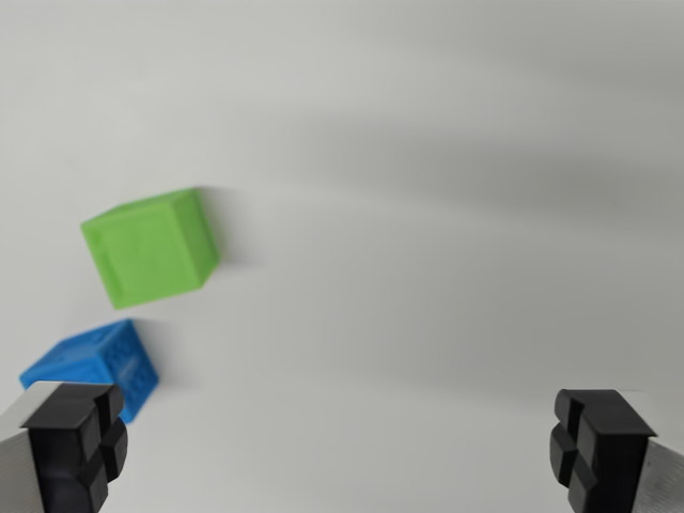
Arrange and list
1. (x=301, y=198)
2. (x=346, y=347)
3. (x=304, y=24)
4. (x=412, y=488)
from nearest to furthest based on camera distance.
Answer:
(x=304, y=24) < (x=301, y=198) < (x=346, y=347) < (x=412, y=488)

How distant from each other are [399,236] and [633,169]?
15.9 cm

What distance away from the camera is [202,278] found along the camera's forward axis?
329mm

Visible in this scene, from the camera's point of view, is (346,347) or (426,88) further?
(346,347)

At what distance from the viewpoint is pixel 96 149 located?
0.350m

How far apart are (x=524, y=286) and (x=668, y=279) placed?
0.326 ft

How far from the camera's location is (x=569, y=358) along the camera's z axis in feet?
1.290

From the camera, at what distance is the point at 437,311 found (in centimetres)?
38.3

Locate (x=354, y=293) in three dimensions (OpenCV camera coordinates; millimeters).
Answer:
(3, 25, 378)

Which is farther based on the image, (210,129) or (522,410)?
(522,410)

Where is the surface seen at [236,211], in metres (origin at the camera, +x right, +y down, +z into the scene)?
(-0.076, -0.032, 0.362)

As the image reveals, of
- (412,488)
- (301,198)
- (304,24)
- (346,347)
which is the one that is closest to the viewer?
(304,24)

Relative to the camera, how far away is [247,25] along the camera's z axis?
33.2 cm

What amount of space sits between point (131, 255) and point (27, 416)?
23.9 cm

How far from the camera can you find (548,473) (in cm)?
41.7

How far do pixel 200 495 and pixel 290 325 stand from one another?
0.517 feet

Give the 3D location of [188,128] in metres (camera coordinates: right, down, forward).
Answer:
(-0.103, -0.083, 0.348)

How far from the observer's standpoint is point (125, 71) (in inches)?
13.32

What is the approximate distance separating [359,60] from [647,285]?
250 millimetres

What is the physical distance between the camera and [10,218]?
1.186ft

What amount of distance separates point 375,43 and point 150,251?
0.186m

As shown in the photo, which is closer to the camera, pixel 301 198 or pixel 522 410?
pixel 301 198

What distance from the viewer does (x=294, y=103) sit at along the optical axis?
13.56 inches
